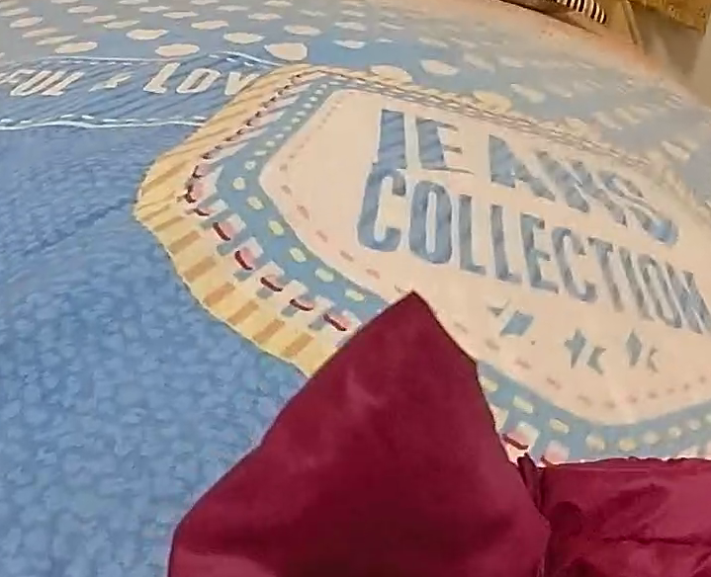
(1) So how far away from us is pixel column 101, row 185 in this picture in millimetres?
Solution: About 219 millimetres
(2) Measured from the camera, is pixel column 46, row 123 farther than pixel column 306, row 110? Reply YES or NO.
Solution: NO
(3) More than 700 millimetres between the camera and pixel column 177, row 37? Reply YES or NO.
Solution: NO
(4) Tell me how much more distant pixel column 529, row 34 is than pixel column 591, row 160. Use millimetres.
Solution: About 402 millimetres
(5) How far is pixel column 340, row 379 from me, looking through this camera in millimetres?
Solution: About 101 millimetres
